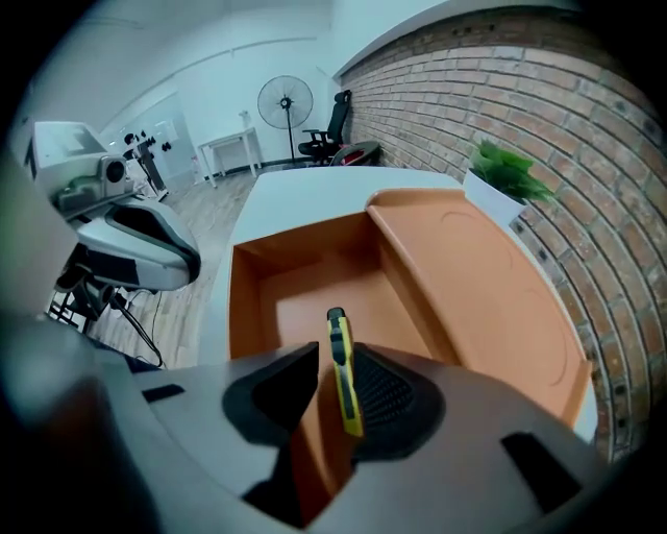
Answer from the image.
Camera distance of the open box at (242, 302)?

4.5 inches

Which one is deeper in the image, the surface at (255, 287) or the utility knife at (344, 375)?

The surface at (255, 287)

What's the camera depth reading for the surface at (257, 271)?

6.1 inches

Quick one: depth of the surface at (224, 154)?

82.1 inches

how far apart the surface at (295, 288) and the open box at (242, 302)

2.2 inches

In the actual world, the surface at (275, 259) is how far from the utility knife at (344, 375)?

4.9 inches

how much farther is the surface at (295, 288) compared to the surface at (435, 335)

2.3 inches

